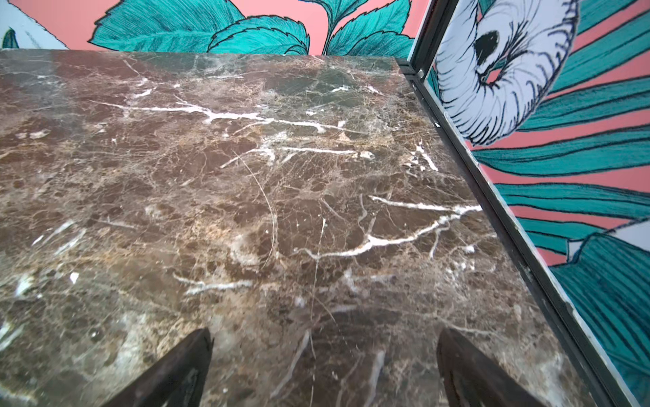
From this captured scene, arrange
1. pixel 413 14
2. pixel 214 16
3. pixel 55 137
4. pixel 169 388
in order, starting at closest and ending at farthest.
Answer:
pixel 169 388 → pixel 55 137 → pixel 214 16 → pixel 413 14

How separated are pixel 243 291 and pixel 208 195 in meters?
0.10

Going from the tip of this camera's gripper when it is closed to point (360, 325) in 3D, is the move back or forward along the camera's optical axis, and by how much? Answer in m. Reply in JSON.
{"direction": "forward", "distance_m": 0.074}

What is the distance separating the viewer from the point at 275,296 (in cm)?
17.4

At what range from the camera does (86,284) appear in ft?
0.55

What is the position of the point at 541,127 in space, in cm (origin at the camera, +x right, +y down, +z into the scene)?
(24.4, -8.8, 25.4)

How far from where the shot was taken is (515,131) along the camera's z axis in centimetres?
28.1

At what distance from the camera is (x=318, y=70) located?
0.35m

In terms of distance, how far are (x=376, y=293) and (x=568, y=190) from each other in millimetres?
230

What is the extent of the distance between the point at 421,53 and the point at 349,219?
37.4 cm

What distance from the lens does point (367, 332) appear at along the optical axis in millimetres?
167

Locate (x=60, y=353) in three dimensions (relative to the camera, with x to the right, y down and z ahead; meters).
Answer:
(-0.168, 0.085, 0.145)

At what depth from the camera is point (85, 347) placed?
148mm

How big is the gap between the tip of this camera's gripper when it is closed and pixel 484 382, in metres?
0.06

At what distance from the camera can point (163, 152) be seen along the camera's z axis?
23.9 cm

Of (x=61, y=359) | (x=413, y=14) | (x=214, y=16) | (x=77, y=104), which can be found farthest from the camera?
(x=413, y=14)

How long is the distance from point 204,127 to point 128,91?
120mm

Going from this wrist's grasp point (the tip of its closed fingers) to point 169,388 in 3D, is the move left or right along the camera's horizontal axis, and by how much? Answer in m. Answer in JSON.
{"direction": "left", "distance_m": 0.045}

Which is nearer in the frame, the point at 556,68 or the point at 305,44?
the point at 556,68

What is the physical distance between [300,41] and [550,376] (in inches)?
19.29

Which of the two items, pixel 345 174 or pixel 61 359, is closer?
pixel 61 359

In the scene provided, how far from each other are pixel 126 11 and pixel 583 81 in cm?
56.8

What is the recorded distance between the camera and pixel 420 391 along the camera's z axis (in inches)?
5.93

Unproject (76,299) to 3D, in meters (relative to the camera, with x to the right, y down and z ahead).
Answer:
(-0.176, 0.058, 0.161)

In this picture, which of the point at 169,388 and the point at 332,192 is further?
the point at 332,192

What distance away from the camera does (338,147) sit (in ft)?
0.87

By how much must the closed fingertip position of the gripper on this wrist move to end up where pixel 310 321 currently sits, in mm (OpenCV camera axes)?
(-8, 25, 73)
